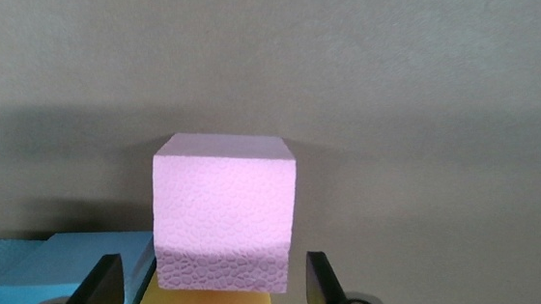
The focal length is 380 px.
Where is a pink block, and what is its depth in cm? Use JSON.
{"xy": [222, 187], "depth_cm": 15.4}
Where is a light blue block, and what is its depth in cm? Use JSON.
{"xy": [50, 274], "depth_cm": 17.4}
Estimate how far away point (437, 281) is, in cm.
22.8
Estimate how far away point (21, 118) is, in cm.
21.7
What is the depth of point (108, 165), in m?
0.219
